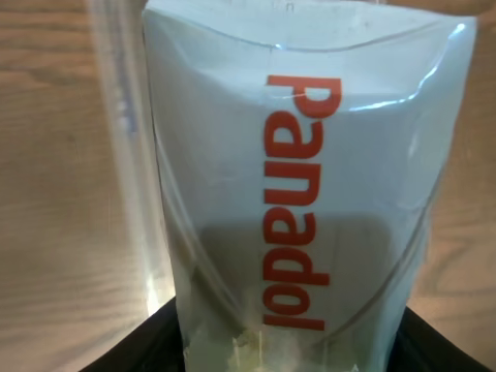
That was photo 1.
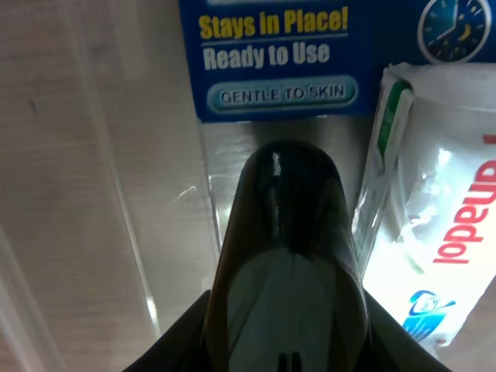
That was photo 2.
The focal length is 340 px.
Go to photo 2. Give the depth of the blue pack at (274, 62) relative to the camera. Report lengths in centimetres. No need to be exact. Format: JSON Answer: {"estimate_cm": 10}
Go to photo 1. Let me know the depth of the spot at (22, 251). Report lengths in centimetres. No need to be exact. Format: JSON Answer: {"estimate_cm": 26}
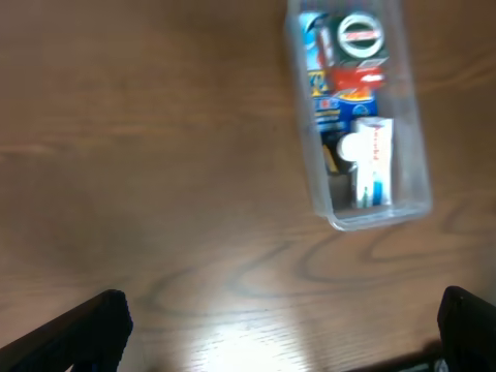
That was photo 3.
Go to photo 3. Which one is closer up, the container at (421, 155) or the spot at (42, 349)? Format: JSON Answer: {"estimate": "spot at (42, 349)"}
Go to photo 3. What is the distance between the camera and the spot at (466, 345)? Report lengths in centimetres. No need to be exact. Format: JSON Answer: {"estimate_cm": 8}
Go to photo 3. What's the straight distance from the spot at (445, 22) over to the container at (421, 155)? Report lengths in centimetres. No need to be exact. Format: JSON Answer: {"estimate_cm": 28}
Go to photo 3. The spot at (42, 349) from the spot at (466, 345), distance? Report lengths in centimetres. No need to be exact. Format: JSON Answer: {"estimate_cm": 9}
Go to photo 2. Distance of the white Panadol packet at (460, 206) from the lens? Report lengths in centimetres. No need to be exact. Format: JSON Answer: {"estimate_cm": 9}
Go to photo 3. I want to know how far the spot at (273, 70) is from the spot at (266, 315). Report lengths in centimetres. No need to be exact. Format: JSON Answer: {"estimate_cm": 35}
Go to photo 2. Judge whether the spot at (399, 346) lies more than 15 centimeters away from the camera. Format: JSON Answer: {"estimate": false}
